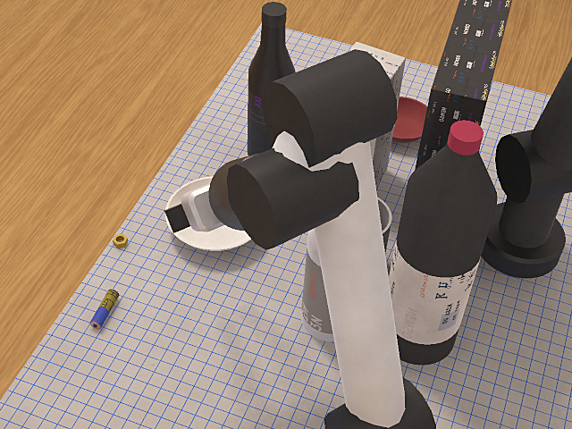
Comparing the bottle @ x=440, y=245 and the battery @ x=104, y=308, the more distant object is the battery.
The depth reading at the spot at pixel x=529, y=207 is 41.8 in.
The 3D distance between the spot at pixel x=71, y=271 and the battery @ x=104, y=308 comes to 50.5 in.
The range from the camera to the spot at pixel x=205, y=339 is 40.9 in.
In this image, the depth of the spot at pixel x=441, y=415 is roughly 38.7 in.
